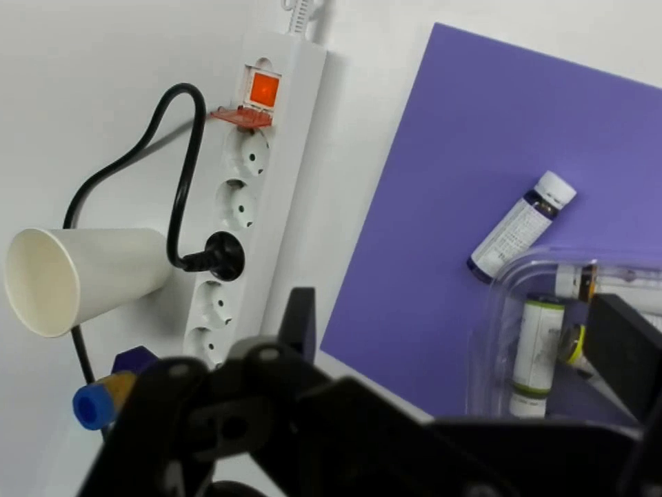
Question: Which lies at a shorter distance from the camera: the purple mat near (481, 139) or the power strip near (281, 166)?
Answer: The purple mat.

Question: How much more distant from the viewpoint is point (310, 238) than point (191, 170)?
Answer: 3.5 inches.

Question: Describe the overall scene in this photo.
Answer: A white surface holds a white power strip with a black plug in it, next to a white cup lying on its side. To the right is a purple mat with a small dark bottle on it and a clear plastic container holding more bottles. Black gripper parts cover much of the bottom edge.

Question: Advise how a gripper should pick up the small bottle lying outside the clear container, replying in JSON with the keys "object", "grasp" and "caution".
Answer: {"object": "small dark bottle with a white cap and label", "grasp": "close the jaws across the middle of the bottle's body, from opposite sides", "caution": "use gentle force in case it is glass, and avoid bumping the clear container beside it"}

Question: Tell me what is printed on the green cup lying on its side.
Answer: The cup lying on its side is white, not green, and no print is visible on it.

